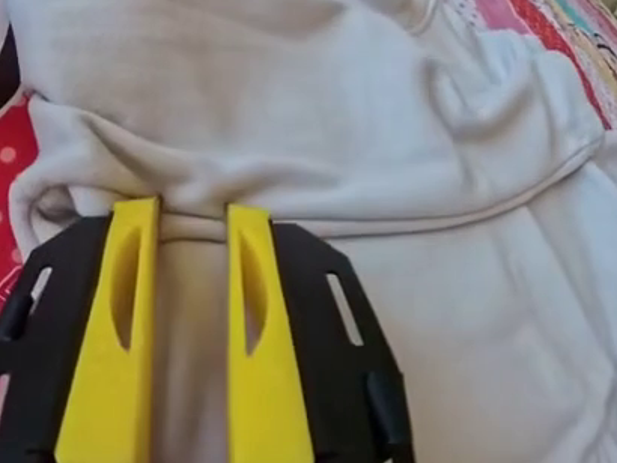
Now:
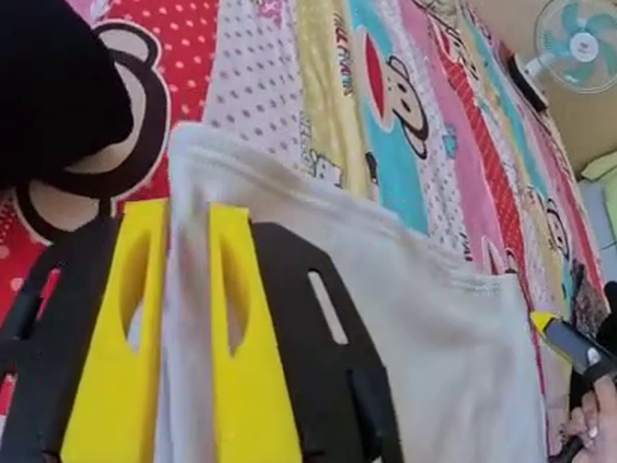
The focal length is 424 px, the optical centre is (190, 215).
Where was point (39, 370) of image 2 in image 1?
on the gripper
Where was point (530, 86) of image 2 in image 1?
out of view
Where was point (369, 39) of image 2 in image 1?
out of view
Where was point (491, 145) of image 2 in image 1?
out of view
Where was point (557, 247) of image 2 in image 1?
out of view
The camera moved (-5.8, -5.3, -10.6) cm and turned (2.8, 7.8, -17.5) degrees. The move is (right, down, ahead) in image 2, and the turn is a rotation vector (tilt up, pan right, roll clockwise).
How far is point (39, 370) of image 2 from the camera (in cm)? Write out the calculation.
In image 1: it moves with the camera, so can't triangulate
Depth by eye ≈ 7.4 cm
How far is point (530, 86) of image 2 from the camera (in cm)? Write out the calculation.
In image 1: out of view, so can't triangulate
Depth by eye ≈ 119.2 cm
